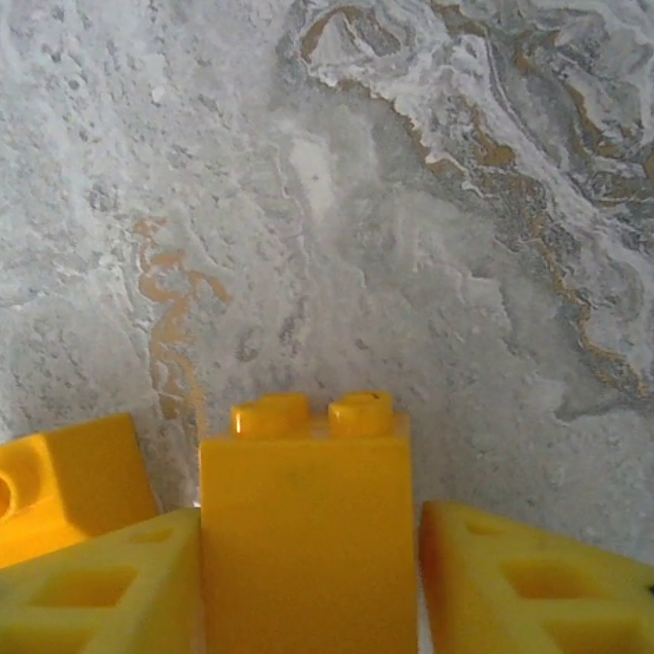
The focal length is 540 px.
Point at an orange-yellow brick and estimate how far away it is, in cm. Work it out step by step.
Pixel: (308, 478)
Opposite edges: (201, 528), (415, 524)
Size in the image = √((415 − 201)² + (528 − 524)²) = 214 px
Actual size ≈ 3.2 cm
Distance = focal length × actual size ÷ size in the image = 540 × 3.2 ÷ 214 = 8.1 cm
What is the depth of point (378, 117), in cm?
11.0
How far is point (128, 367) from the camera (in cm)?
11.8
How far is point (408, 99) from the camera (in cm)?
10.9
